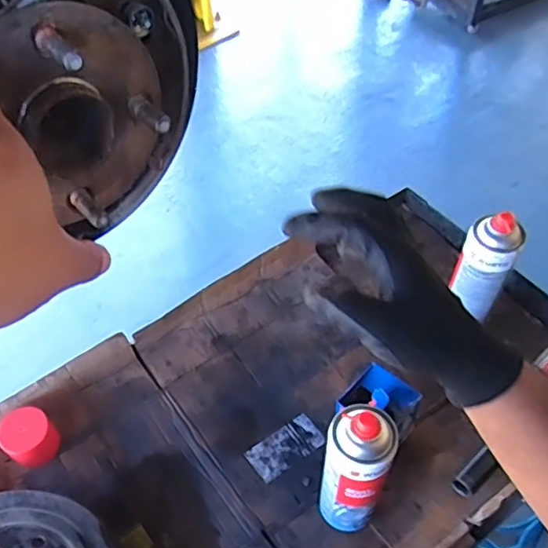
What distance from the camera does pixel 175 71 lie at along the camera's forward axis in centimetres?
40.6

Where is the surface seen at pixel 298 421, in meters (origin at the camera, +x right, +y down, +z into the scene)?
(0.033, 0.198, 0.758)

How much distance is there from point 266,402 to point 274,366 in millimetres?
57

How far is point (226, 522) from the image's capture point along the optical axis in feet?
2.19

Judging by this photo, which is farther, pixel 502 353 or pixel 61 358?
pixel 61 358

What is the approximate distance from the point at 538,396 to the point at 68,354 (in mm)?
1711

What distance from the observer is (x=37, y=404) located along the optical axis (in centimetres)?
74.0

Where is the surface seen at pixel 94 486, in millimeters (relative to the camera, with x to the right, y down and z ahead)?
(-229, 271, 702)

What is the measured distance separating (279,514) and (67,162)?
0.50 meters

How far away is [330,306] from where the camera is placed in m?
0.40

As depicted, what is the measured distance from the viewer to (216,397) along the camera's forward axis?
2.552 feet

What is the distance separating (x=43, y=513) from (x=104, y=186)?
42.4cm

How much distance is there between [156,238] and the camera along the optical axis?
218.7 cm

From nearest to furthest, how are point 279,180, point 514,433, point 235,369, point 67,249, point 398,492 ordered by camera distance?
point 67,249 < point 514,433 < point 398,492 < point 235,369 < point 279,180

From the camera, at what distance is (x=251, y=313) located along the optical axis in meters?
0.87

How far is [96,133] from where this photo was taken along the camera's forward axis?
36.8 centimetres

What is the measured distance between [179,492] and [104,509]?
0.10 m

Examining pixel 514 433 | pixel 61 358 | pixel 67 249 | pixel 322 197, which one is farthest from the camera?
pixel 61 358

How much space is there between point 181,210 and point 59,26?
6.433 ft

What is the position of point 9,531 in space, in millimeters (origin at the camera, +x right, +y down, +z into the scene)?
(-290, 281, 591)

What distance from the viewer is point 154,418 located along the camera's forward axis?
0.76m

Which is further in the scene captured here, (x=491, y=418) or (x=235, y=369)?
(x=235, y=369)

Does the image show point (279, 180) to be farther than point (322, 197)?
Yes
